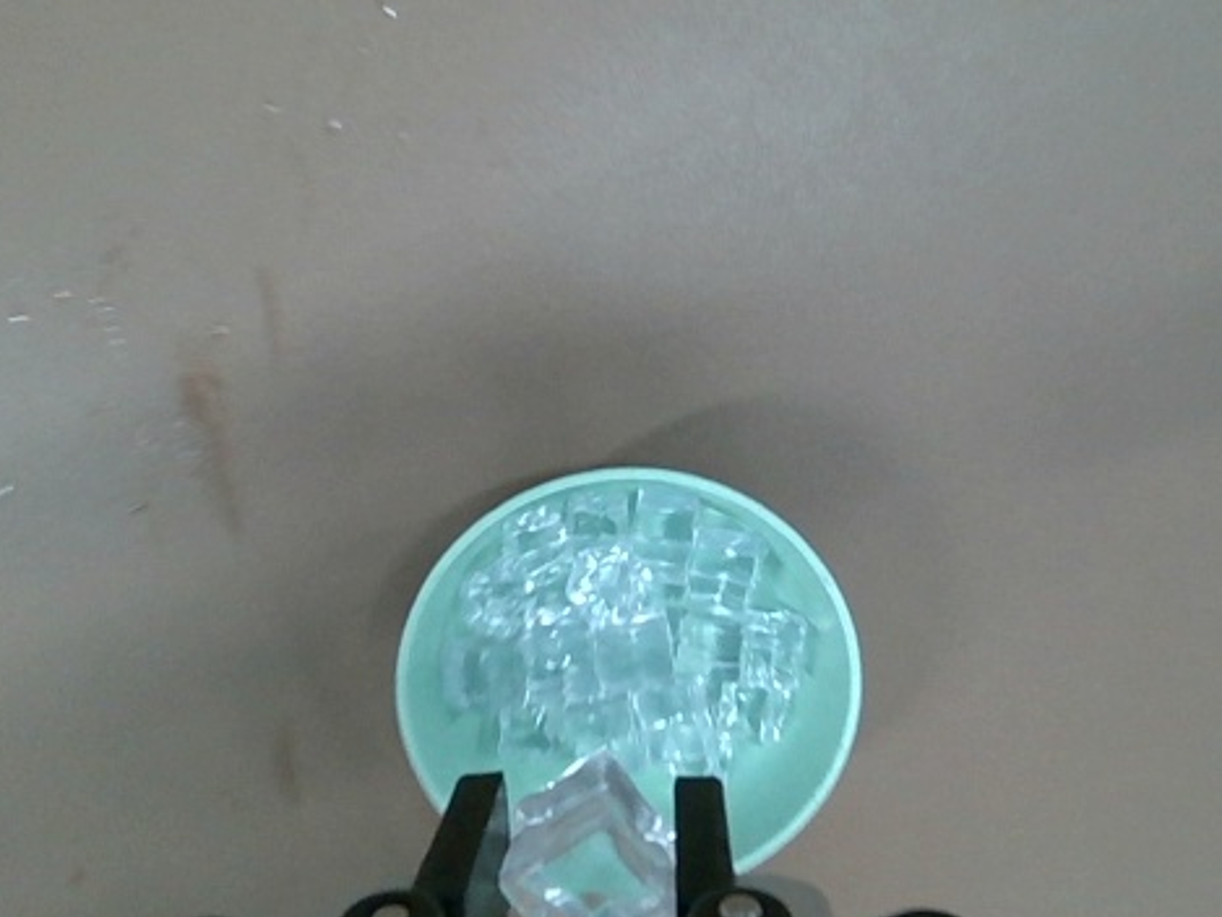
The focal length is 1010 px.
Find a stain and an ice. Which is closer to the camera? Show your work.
Stain: at (207, 405), depth: about 32.3 cm
Ice: at (587, 863), depth: about 17.3 cm
Compare the depths: 17.3 < 32.3
Closer to the camera: ice
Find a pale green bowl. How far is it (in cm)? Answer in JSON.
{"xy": [780, 785], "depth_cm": 31.6}
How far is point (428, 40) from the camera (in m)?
0.301
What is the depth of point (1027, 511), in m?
0.339
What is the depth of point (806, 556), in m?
0.287
